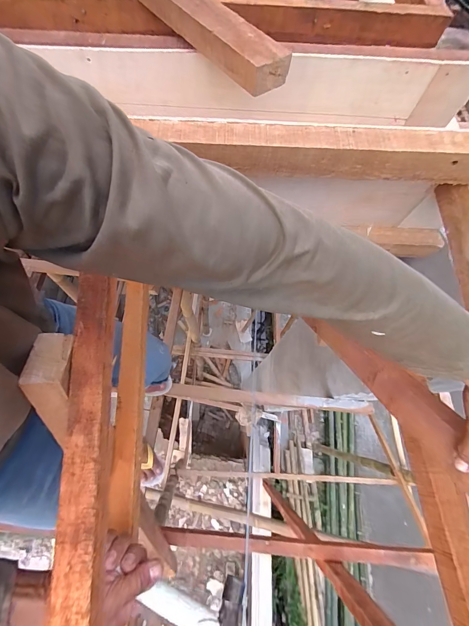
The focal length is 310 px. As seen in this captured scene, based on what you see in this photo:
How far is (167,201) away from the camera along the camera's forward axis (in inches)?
7.06

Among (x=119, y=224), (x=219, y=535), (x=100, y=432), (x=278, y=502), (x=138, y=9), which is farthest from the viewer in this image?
(x=278, y=502)

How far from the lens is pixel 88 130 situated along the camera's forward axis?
0.148m

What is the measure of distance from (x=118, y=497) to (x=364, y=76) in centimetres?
75.5

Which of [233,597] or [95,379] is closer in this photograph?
[95,379]

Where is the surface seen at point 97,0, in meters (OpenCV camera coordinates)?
(-0.245, -0.560, 0.445)

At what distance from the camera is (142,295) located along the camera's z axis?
0.580 m

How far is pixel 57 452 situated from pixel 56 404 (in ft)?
1.061

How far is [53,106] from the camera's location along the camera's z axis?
0.135m

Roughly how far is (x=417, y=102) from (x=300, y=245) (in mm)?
513

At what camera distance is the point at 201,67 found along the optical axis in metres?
0.446

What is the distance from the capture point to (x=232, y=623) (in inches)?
18.65

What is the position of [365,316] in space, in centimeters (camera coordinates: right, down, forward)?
(10.3, -0.2, 26.4)

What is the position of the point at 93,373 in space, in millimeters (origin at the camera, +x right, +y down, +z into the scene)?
(-150, 58, 334)

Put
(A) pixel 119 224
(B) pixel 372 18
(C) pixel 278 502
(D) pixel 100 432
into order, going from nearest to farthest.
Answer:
(A) pixel 119 224 < (D) pixel 100 432 < (B) pixel 372 18 < (C) pixel 278 502

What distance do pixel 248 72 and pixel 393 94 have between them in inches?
11.74

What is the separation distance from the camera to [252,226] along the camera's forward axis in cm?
20.9

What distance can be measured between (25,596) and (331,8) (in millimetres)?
946

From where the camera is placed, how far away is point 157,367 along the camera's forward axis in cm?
83.4

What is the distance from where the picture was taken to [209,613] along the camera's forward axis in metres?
0.471

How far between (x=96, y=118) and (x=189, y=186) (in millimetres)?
66

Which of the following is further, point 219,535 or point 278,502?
point 278,502

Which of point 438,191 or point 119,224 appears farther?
point 438,191
